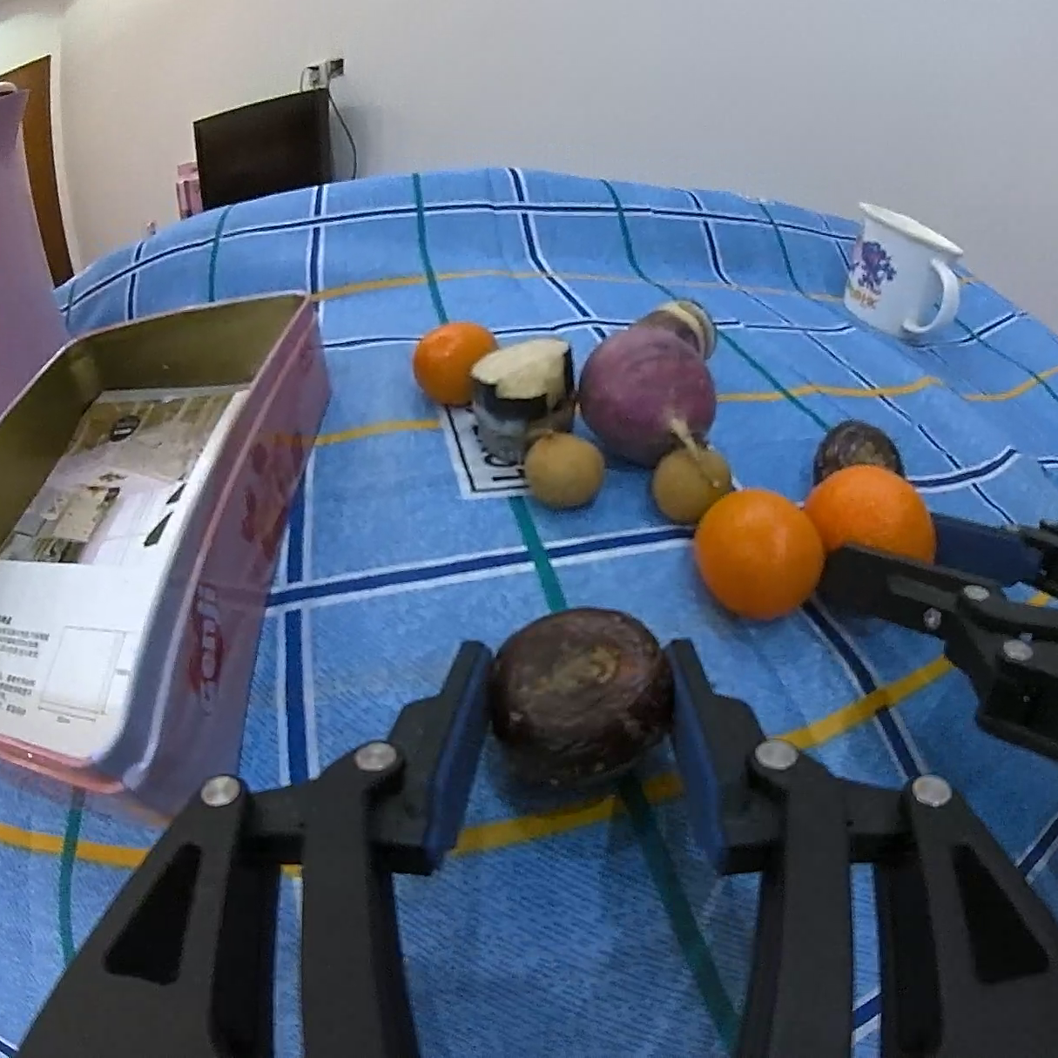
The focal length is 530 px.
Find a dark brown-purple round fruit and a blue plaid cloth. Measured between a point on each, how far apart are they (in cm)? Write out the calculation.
Dark brown-purple round fruit: pixel (579, 686), depth: about 10.1 cm
Blue plaid cloth: pixel (583, 930), depth: about 8.9 cm
Gap across the image: about 5.5 cm
Depth gap = 10.1 - 8.9 = 1.2 cm
Total distance = sqrt(gap across the image^2 + depth gap^2) = sqrt(5.5^2 + 1.2^2) = 5.6 cm
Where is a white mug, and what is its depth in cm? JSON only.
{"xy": [898, 269], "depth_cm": 33.2}
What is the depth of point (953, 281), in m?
0.306
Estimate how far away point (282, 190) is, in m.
1.350
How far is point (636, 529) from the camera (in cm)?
17.7
